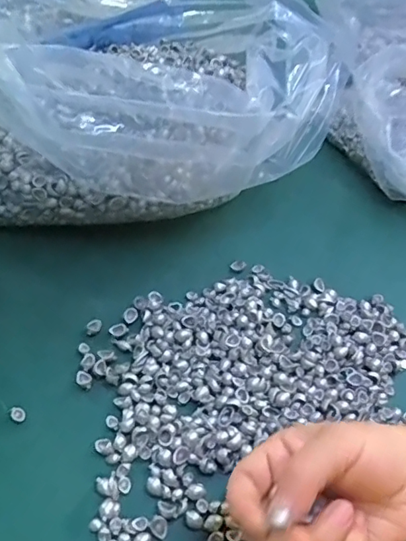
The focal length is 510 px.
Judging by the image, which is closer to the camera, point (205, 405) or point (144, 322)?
point (205, 405)

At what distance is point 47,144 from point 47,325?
0.139 meters

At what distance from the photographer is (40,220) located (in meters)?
0.441

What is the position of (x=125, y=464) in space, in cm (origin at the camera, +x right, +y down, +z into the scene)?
(-5.0, 12.6, 33.0)

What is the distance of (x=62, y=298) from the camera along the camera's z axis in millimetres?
411

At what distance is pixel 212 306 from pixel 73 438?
0.478 feet

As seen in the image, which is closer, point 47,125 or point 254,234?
point 47,125

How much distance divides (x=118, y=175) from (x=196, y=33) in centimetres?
17.7

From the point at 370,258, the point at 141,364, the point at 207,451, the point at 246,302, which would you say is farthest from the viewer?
the point at 370,258

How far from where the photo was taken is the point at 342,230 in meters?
0.490

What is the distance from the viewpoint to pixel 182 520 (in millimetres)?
312

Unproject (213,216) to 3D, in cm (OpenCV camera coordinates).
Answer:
(1.0, -5.3, 49.6)

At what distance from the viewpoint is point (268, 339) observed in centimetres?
39.6

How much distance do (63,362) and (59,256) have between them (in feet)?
0.346

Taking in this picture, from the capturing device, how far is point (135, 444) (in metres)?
0.338

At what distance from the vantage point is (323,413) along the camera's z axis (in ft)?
1.192

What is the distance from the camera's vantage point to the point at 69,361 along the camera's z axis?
0.375 meters

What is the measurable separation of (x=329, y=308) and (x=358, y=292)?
0.037 metres

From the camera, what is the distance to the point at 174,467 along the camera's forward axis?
32.8 centimetres

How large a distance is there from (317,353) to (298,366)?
0.020 metres

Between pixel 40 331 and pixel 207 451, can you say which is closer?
pixel 207 451

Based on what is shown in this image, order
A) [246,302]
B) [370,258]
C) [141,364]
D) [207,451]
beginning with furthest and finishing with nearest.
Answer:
[370,258] > [246,302] > [141,364] > [207,451]

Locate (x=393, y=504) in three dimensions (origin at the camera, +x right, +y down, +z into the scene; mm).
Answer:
(102, 125, 268)
